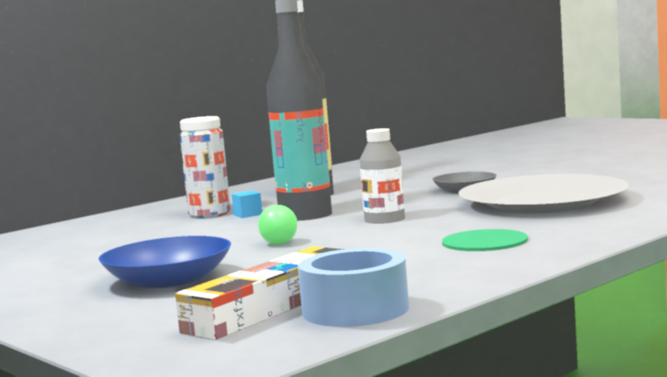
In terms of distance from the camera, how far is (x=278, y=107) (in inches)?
55.83

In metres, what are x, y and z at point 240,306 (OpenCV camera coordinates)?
(-0.084, 0.107, 0.943)

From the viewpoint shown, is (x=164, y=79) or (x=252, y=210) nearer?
(x=252, y=210)

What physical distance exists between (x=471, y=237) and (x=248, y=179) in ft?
2.221

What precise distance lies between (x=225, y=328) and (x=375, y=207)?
1.556ft

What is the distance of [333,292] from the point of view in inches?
36.47

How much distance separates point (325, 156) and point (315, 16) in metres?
0.529

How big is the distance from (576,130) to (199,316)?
138.9cm

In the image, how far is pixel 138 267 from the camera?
3.560ft

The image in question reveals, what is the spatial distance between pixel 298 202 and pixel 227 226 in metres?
0.104

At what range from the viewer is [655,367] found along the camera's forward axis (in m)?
2.484

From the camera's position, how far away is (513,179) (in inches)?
59.68

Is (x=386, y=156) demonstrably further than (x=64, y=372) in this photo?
Yes

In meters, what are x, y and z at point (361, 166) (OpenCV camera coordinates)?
(0.037, -0.030, 1.375)

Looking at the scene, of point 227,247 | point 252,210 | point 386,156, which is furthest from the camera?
point 252,210

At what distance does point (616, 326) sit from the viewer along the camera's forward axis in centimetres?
281.9

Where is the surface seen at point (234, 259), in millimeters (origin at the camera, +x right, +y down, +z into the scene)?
(-116, 84, 1233)

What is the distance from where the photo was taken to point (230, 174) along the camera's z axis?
1796 mm

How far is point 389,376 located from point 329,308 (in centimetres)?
119.6

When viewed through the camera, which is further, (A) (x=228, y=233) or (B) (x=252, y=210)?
(B) (x=252, y=210)

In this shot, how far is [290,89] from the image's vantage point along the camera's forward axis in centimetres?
140.6

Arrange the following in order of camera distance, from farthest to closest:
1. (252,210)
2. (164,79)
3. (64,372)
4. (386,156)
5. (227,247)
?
(164,79), (252,210), (386,156), (227,247), (64,372)

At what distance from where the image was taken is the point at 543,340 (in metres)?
2.423
